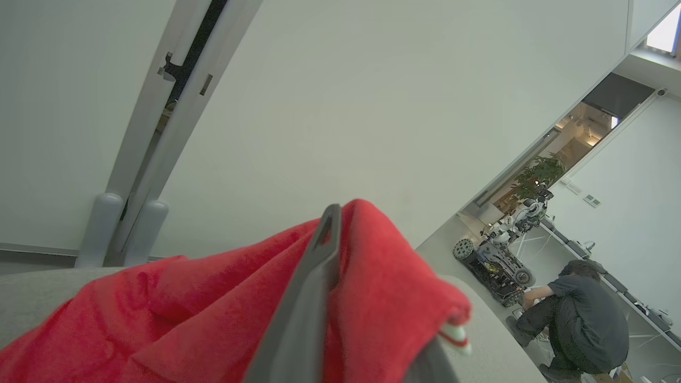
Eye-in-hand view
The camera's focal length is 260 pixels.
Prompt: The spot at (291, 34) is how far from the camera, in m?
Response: The camera sees the spot at (291, 34) at a depth of 0.388 m.

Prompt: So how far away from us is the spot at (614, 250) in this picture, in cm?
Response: From the lens, the spot at (614, 250) is about 245.9 cm away.

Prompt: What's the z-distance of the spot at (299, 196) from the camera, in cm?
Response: The spot at (299, 196) is at a depth of 62.2 cm.

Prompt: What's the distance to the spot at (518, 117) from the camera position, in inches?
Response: In this image, the depth of the spot at (518, 117) is roughly 30.3 in.

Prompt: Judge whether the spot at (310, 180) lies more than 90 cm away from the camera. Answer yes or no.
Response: no

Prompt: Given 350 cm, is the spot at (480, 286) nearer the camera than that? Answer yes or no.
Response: yes

